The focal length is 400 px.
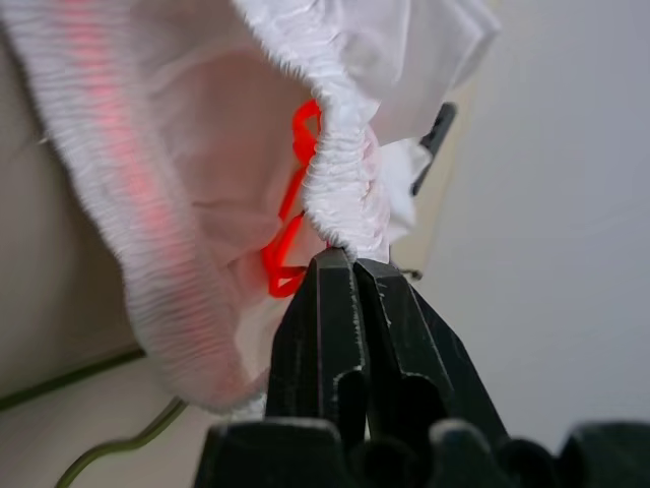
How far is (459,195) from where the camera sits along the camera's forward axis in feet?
1.67

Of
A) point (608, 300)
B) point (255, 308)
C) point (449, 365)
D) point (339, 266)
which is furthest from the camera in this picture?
point (608, 300)

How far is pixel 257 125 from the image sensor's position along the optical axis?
156 millimetres

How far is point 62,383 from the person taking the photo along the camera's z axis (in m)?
0.13

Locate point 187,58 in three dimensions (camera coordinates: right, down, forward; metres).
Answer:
(-0.042, -0.059, 0.127)

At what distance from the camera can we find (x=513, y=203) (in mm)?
481

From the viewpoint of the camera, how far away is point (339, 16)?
0.14 metres

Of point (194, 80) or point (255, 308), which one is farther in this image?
point (255, 308)

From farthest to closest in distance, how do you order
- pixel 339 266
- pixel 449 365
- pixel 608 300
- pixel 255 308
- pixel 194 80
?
pixel 608 300, pixel 255 308, pixel 194 80, pixel 339 266, pixel 449 365

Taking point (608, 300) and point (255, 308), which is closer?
point (255, 308)

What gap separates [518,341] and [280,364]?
0.50m

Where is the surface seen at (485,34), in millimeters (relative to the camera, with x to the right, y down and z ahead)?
(67, -85, 161)

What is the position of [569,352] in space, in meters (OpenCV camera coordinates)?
(0.285, 0.124, 0.456)

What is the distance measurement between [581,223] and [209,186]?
450 millimetres

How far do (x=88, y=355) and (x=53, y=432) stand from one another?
0.092 ft

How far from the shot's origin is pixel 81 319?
129 mm

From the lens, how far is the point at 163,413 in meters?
0.18

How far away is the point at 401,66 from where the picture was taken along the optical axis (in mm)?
157

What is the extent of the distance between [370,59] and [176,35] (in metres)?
0.07

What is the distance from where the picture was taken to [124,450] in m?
0.17

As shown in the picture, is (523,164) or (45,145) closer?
(45,145)

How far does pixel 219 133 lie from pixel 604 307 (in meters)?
0.47
